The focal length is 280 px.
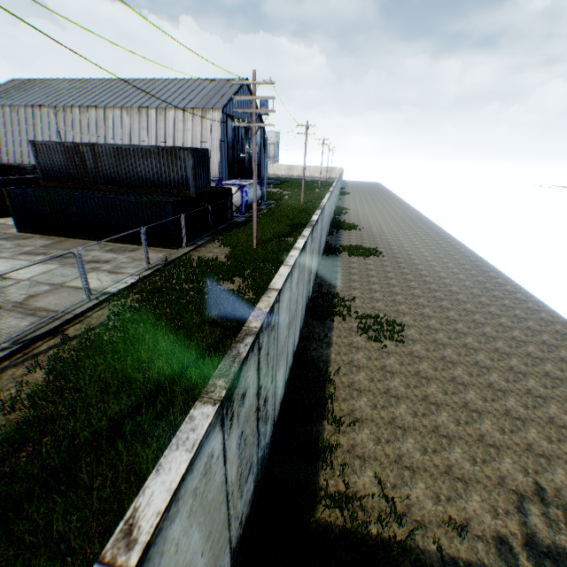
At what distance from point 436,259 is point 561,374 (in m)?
11.3

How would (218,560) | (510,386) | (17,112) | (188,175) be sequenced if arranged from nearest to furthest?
(218,560)
(510,386)
(188,175)
(17,112)

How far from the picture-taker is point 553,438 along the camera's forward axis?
6766 mm

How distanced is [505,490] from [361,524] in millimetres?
3273

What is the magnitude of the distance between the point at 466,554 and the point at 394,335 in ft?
21.2

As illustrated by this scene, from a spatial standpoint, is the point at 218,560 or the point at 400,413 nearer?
the point at 218,560

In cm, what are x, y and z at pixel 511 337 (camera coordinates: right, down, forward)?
(864, 203, 1074)

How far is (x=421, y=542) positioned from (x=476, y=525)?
114 cm

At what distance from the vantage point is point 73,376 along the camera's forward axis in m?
7.56

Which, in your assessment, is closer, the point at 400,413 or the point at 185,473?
the point at 185,473

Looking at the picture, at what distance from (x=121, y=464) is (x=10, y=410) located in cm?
372

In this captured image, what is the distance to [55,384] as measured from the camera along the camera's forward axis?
759 cm

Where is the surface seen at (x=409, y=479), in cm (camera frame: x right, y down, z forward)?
(256, 398, 575)

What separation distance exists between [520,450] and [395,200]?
151ft

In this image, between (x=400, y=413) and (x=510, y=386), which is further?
(x=510, y=386)

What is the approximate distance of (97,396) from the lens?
7.16m

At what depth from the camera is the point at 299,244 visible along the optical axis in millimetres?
7332

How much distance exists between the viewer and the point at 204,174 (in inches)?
784

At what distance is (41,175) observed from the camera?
818 inches

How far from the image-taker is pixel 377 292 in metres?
13.8

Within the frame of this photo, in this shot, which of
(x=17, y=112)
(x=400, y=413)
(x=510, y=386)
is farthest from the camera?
(x=17, y=112)

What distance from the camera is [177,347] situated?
8.74 m

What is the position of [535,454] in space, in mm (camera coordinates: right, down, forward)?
(5678, 3842, 6387)
